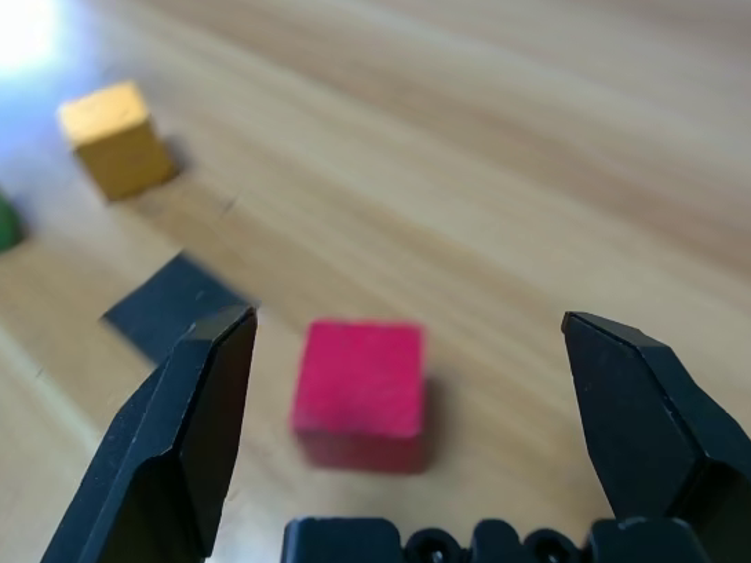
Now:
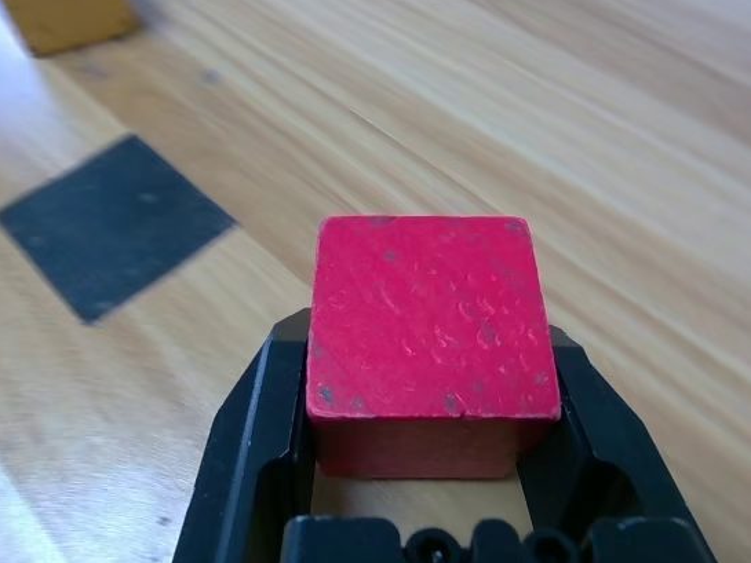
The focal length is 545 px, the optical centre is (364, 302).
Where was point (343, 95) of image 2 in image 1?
[321, 206]
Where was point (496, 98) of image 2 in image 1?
[426, 195]
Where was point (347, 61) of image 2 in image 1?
[322, 180]
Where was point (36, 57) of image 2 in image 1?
[111, 204]
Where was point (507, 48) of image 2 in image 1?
[433, 156]
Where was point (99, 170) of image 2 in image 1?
[165, 279]
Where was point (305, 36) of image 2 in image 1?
[291, 165]
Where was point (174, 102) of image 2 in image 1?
[207, 225]
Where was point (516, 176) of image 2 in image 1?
[439, 250]
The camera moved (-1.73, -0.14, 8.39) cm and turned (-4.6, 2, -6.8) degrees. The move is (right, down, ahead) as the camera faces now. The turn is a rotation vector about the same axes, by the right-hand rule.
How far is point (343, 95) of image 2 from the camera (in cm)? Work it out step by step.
Same point in image 1: (321, 206)
Lens distortion: small
Corrected for the turn = (321, 206) rotated by (4.6, -2, 6.8) degrees = (315, 154)
Parallax in y = 154 - 95 = 59 px
Pixels from centre = 154 - 302 = -148 px
Depth = (focal length * move down - pixels from centre * move ahead) / parallax = (545 * (-0.14) - (-148) * 8.39) / 59 = (-76.3 - (-1241.72)) / 59 = 1165.42 / 59 = 19.8 cm
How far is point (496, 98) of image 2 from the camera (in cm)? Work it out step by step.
Same point in image 1: (426, 195)
Lens distortion: small
Corrected for the turn = (426, 195) rotated by (4.6, -2, 6.8) degrees = (423, 156)
Parallax in x = 423 - 496 = -73 px
Pixels from centre = 423 - 364 = 59 px
Depth = (focal length * move right - pixels from centre * move ahead) / parallax = (545 * (-1.73) - 59 * 8.39) / (-73) = (-942.85 - 495.01) / (-73) = -1437.86 / (-73) = 19.7 cm
